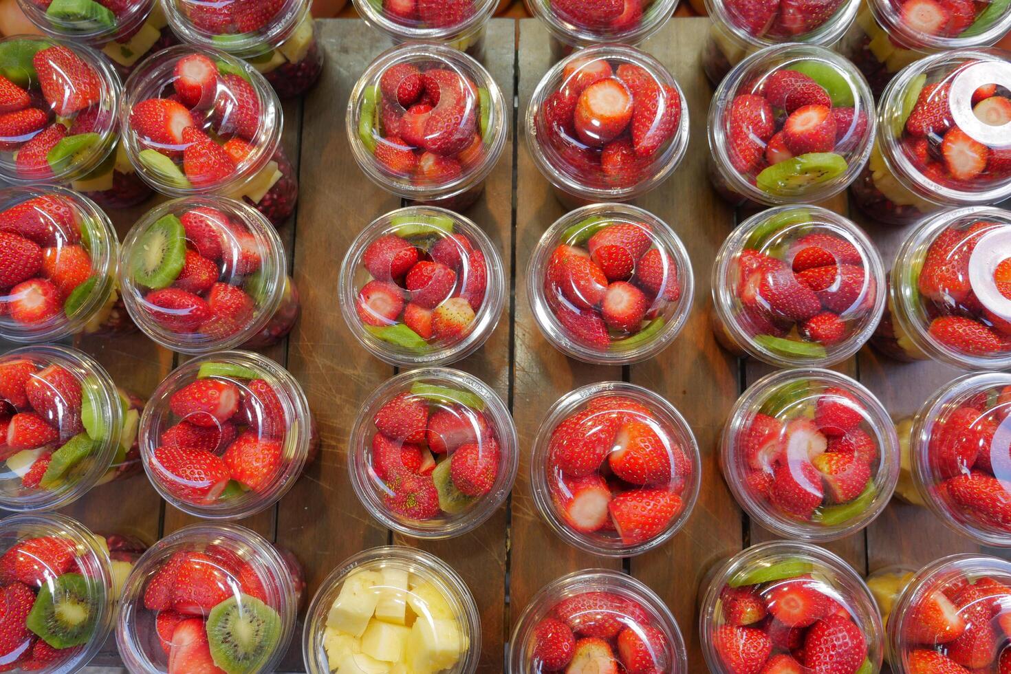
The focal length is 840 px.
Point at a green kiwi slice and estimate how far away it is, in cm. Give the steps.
Pixel: (800, 172)
Endpoints: (755, 184), (845, 161)
Size in the image = sqrt((845 - 755)**2 + (184 - 161)**2) = 93 px
Physical size ~ 5.2 cm
Distance = focal length * physical size / size in the image = 840 * 5.2 / 93 = 47.0 cm
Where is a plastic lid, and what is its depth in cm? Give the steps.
Pixel: (615, 469)
Endpoints: (584, 386), (645, 550)
Size in the image = sqrt((645 - 584)**2 + (550 - 386)**2) = 175 px
Physical size ~ 9.6 cm
Distance = focal length * physical size / size in the image = 840 * 9.6 / 175 = 46.1 cm
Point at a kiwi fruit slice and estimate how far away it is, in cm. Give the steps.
Pixel: (159, 253)
Endpoints: (148, 287), (174, 215)
Size in the image = sqrt((174 - 148)**2 + (287 - 215)**2) = 77 px
Physical size ~ 4.3 cm
Distance = focal length * physical size / size in the image = 840 * 4.3 / 77 = 46.9 cm
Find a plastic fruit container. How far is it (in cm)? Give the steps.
Pixel: (208, 129)
Endpoints: (133, 71), (295, 200)
Size in the image = sqrt((295 - 133)**2 + (200 - 71)**2) = 207 px
Physical size ~ 12.1 cm
Distance = focal length * physical size / size in the image = 840 * 12.1 / 207 = 49.1 cm
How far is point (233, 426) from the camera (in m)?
0.465
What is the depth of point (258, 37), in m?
0.501
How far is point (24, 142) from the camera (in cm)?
49.7
